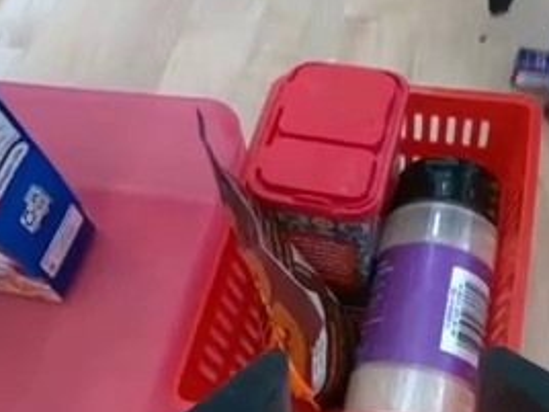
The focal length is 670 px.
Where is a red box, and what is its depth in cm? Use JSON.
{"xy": [322, 156], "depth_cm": 23.1}
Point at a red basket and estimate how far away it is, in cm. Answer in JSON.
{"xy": [478, 126], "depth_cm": 28.0}
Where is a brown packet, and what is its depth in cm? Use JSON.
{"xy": [314, 333], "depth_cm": 18.6}
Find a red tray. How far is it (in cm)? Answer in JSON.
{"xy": [21, 384], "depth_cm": 29.7}
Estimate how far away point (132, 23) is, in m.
0.406
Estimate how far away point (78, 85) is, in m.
0.384
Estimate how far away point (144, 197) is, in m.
0.336
